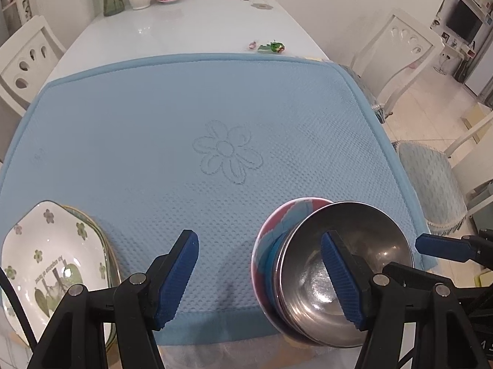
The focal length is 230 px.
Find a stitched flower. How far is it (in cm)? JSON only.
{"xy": [226, 150], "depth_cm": 30.2}
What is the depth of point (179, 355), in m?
0.168
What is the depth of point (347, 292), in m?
0.078
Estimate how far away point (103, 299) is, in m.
0.063
